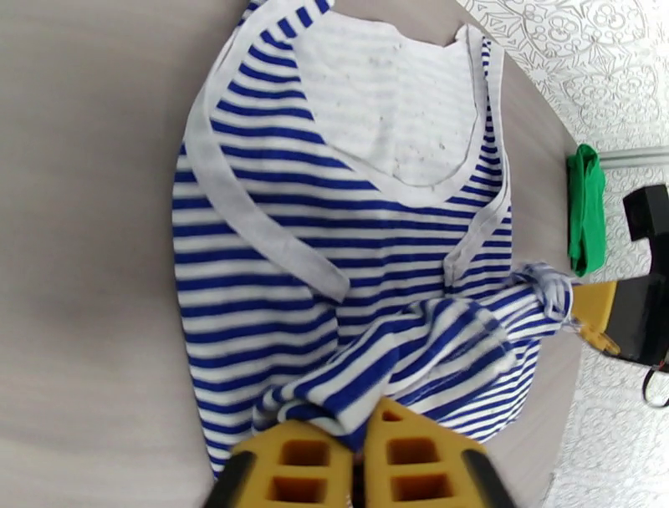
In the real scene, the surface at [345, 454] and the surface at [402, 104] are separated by 19.7 cm, point to point.
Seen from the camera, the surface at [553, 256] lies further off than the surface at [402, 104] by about 19.6 cm.
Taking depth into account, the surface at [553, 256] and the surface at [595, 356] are 38.8 cm apart.
